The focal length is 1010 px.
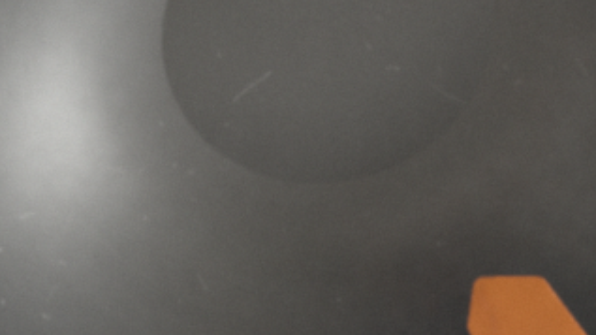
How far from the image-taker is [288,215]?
26.4 centimetres

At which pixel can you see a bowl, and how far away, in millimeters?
(329, 100), 251 millimeters

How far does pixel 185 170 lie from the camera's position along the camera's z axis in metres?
0.254

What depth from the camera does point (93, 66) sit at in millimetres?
234

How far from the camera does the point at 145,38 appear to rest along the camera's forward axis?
9.31 inches

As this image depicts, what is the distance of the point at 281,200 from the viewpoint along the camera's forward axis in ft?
0.862

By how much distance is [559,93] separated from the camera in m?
0.250

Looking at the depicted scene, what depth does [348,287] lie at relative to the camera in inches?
10.48

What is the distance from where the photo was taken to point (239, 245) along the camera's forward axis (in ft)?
0.860
